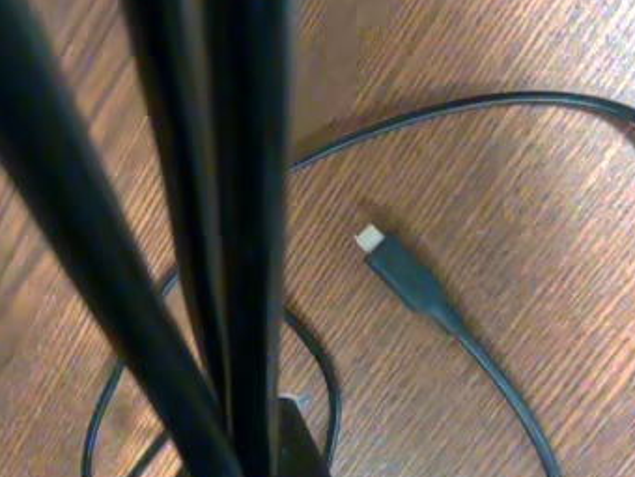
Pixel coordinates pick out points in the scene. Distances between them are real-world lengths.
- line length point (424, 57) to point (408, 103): 1.4 cm.
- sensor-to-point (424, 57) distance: 18.1 cm.
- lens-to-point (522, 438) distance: 18.8 cm.
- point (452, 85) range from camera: 18.0 cm.
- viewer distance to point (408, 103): 18.3 cm.
